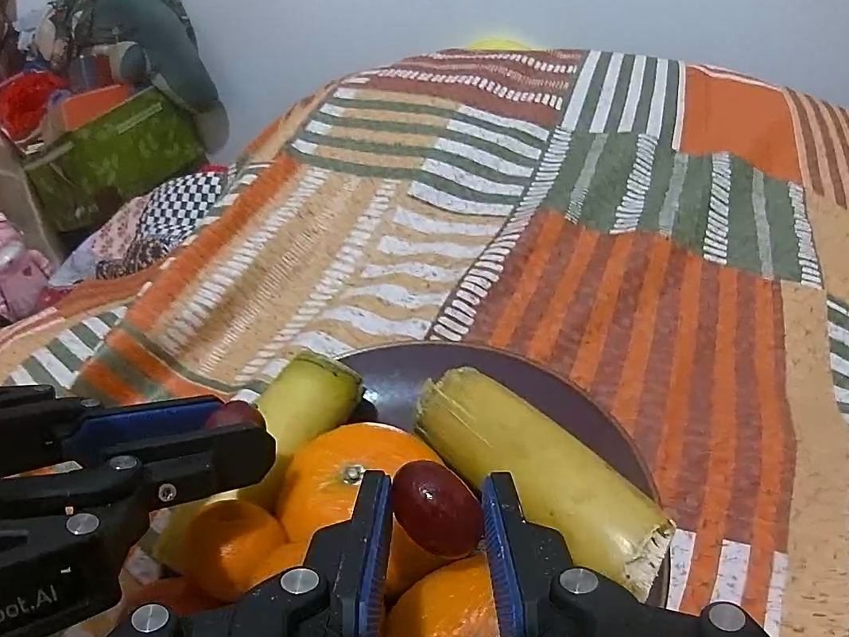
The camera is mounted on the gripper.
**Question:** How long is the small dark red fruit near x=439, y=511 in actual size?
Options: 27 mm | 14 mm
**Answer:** 27 mm

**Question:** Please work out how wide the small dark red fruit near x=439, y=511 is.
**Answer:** 19 mm

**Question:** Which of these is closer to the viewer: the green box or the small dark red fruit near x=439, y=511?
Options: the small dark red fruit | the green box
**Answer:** the small dark red fruit

